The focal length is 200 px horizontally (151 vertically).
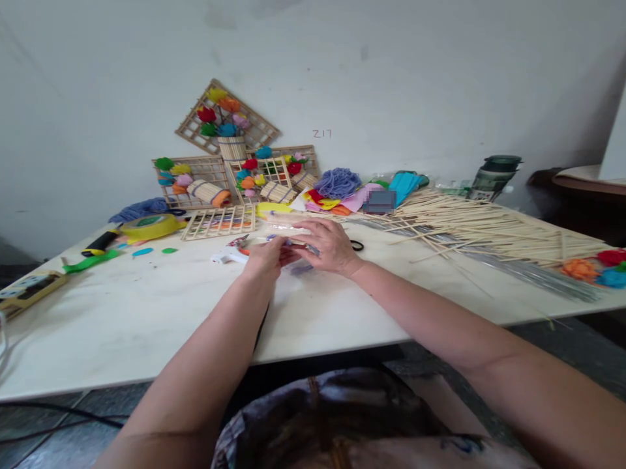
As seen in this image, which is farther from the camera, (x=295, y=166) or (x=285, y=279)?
(x=295, y=166)

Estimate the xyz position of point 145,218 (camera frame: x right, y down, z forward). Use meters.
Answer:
(-0.483, -0.060, 0.582)

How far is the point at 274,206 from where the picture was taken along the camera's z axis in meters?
0.659

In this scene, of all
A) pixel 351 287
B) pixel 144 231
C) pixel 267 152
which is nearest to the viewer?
pixel 351 287

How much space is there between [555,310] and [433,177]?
24.45 inches

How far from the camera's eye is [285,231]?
0.392 m

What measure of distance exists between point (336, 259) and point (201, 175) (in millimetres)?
649

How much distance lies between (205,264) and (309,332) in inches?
11.15

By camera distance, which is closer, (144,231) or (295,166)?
(144,231)

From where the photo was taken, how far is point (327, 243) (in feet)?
1.010

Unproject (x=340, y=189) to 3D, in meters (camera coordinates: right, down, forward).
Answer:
(0.080, -0.177, 0.600)

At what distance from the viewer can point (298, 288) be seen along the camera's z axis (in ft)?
1.160

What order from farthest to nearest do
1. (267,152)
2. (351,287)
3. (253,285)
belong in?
(267,152)
(351,287)
(253,285)

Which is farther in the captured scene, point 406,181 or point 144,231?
point 406,181

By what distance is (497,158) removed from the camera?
53.7 cm

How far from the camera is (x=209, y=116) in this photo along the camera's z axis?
0.553m

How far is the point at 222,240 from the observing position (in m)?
0.508

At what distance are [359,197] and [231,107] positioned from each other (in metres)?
0.489

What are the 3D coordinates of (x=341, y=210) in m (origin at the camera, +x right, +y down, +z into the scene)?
(0.083, -0.094, 0.600)

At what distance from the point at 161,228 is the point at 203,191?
0.666 ft

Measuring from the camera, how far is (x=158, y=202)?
68.6 cm

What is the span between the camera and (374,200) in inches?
24.98

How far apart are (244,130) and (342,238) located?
60.2 cm
